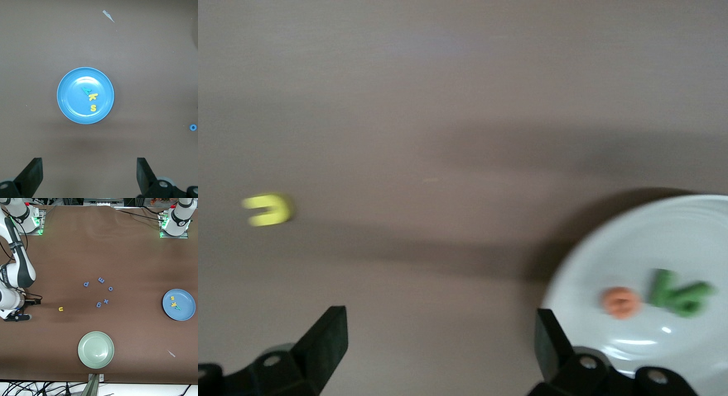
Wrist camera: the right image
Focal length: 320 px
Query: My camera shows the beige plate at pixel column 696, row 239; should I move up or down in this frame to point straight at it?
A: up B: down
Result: A
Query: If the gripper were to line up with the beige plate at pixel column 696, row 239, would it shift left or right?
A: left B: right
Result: B
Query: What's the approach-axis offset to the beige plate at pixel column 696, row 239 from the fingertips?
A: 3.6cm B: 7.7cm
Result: B
